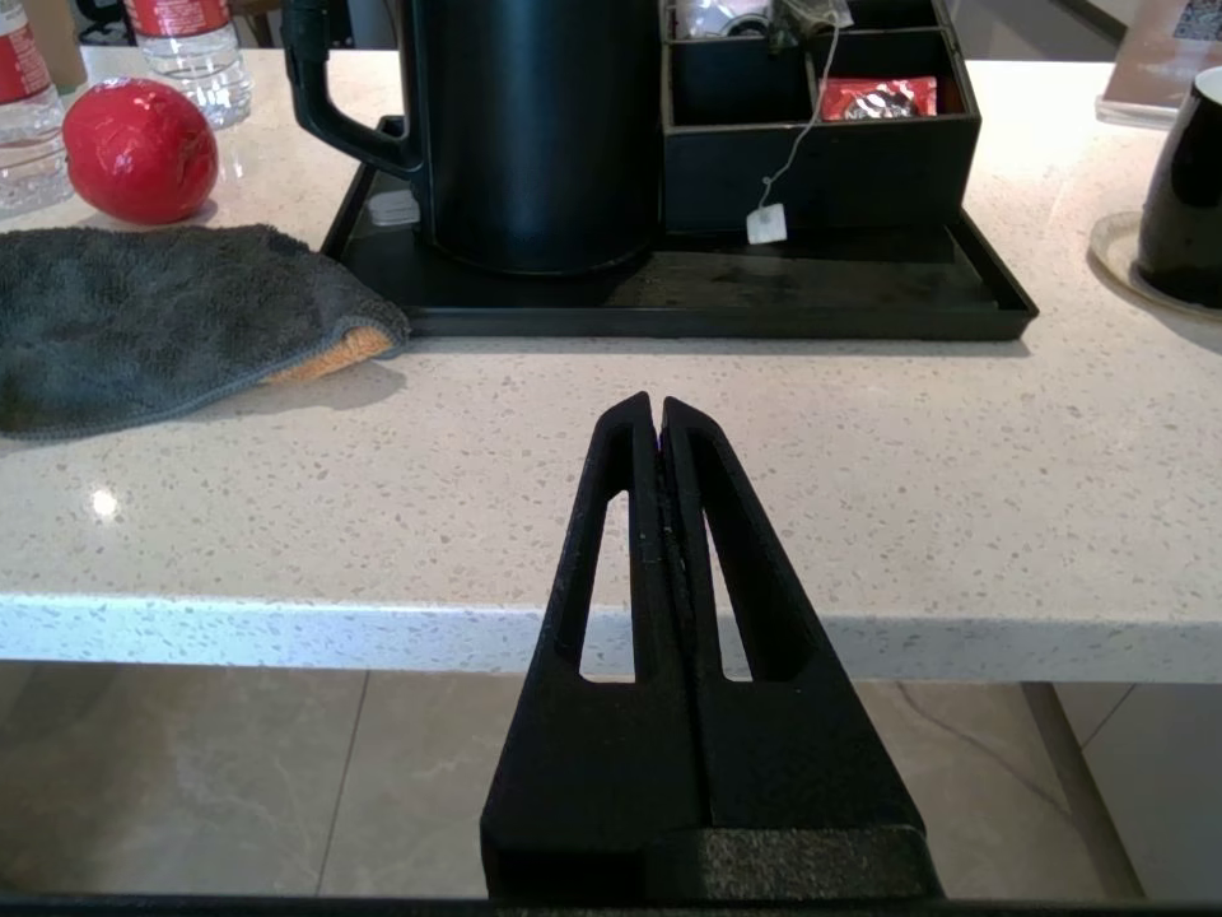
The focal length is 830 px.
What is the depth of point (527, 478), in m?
0.33
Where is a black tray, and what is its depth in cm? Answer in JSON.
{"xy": [686, 299], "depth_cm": 41.2}
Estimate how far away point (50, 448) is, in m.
0.35
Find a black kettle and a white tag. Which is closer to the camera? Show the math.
Black kettle: at (533, 127), depth ≈ 38.3 cm
White tag: at (766, 226), depth ≈ 45.4 cm
Depths: 38.3 < 45.4
Answer: black kettle
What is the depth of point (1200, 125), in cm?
38.7
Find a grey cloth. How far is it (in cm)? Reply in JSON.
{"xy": [140, 320], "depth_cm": 36.3}
